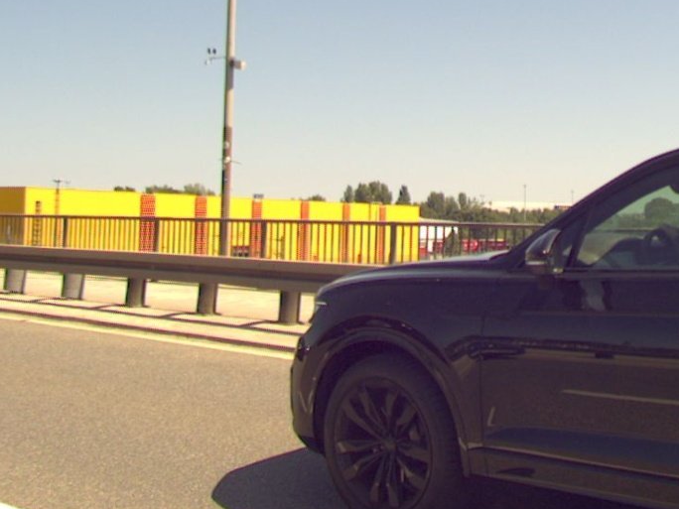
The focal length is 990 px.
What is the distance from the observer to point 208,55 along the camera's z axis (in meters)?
15.8

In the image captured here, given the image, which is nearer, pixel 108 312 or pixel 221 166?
pixel 108 312

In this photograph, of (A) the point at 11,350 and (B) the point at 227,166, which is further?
(B) the point at 227,166

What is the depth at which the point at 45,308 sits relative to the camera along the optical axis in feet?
41.9

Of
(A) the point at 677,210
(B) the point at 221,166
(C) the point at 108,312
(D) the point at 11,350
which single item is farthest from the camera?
(B) the point at 221,166

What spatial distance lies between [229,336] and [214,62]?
7112 mm

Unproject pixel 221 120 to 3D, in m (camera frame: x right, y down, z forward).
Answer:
(-1.77, -2.04, 15.51)

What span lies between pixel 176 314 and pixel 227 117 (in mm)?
4829

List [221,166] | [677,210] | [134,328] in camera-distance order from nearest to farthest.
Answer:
[677,210], [134,328], [221,166]

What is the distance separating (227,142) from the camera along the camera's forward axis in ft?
51.3

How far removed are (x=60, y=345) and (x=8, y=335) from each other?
3.23 ft

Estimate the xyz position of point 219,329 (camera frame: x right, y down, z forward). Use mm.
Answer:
(-1163, 719, 10313)

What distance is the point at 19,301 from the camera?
13547mm

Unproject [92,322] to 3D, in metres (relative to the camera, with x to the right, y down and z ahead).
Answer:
(-2.64, 0.70, 11.30)

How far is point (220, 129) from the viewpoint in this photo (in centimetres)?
1543

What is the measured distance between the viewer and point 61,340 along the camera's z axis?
10.4 meters

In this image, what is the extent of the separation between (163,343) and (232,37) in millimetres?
6941

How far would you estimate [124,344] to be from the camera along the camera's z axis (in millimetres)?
10044

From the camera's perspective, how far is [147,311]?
39.9 ft

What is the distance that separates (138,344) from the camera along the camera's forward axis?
1011cm

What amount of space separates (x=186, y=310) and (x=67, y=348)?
2.38 m

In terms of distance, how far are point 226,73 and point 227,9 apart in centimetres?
99

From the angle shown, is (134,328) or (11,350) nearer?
(11,350)
